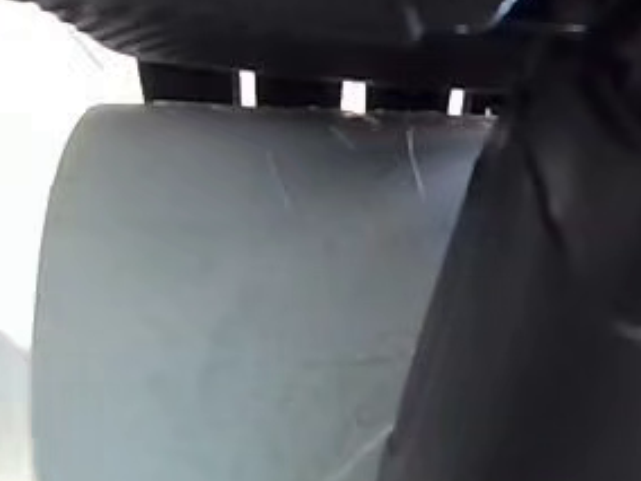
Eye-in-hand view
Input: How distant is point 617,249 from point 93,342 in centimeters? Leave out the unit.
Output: 6.3
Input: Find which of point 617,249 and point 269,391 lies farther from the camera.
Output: point 269,391
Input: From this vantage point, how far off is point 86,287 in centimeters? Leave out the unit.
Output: 8.7
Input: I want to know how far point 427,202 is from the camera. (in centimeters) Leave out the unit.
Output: 8.4
